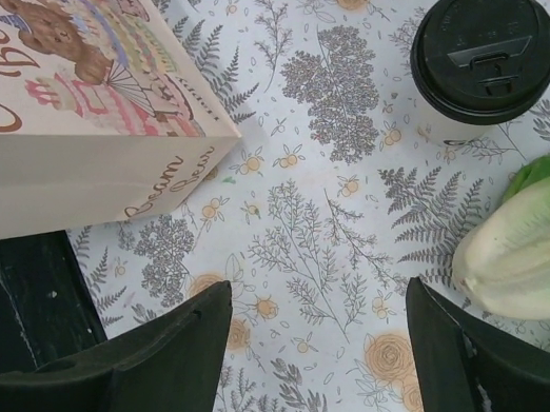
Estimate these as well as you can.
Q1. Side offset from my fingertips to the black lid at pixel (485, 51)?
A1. right by 10 centimetres

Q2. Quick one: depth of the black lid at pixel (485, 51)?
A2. 25 centimetres

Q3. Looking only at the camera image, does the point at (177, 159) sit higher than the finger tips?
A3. yes

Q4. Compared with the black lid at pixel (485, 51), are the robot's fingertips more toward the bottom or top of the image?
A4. bottom

